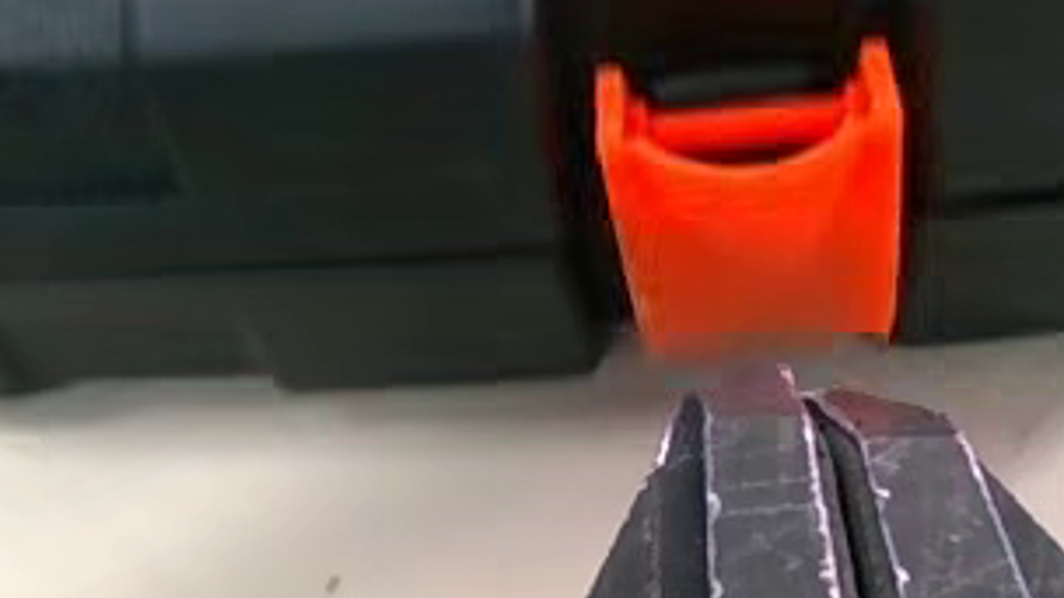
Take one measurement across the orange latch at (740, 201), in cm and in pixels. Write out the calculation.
Physical size: about 2.8 cm
Endpoints: (614, 214), (900, 185)
Apparent size = sqrt((900 - 614)^2 + (214 - 185)^2) = 287 px
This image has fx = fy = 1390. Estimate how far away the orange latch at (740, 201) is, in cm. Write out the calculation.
Depth = focal length * physical size / apparent size = 1390 * 2.8 / 287 = 13.6 cm
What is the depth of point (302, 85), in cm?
13.0
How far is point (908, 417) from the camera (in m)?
0.086
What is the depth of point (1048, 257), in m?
0.150
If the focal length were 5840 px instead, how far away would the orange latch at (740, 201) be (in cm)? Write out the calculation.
Depth = focal length * physical size / apparent size = 5840 * 2.8 / 287 = 57.0 cm
